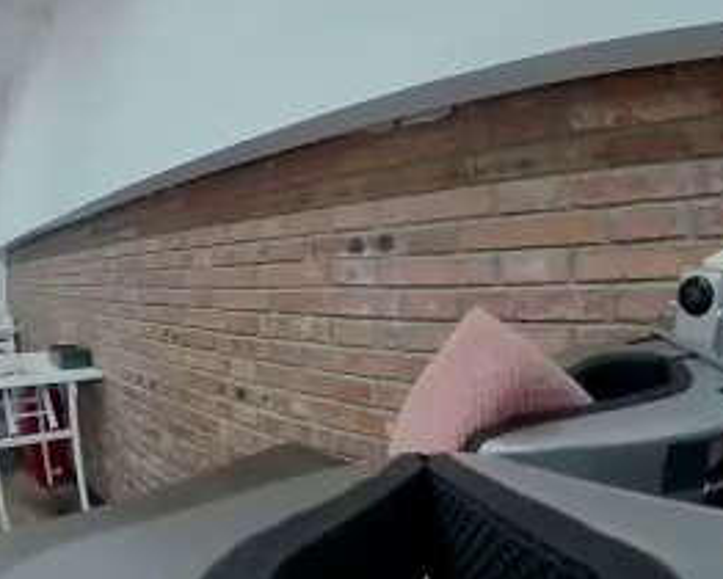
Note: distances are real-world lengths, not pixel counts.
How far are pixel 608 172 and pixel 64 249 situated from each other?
2613 millimetres

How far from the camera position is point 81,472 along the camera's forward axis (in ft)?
5.608

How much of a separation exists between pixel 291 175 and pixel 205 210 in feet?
1.226

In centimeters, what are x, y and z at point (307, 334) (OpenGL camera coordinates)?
(-12.1, -10.2, -93.7)

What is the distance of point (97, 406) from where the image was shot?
71.28 inches

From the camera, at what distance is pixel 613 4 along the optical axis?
15.83 inches

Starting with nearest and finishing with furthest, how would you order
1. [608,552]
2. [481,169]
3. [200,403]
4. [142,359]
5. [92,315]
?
[608,552], [481,169], [200,403], [142,359], [92,315]

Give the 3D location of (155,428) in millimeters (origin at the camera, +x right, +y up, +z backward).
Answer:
(-740, -504, -1424)

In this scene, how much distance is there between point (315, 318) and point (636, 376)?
80.4 centimetres

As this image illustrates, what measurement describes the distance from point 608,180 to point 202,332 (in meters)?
1.104

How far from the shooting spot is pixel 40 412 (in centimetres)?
165.7

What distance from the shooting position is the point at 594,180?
0.563m

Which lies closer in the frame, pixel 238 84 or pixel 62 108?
pixel 238 84

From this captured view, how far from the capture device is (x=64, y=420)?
179.6 centimetres

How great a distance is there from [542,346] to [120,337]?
1605 mm

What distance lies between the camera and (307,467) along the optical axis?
864 millimetres

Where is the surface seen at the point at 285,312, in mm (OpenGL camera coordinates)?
(-178, -56, -981)

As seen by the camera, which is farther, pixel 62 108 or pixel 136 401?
pixel 62 108

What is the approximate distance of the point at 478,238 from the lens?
0.685 m

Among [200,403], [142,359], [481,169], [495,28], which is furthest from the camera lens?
[142,359]

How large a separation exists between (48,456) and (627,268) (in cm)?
295.9

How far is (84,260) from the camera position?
1.912 meters

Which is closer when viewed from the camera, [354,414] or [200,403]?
[354,414]
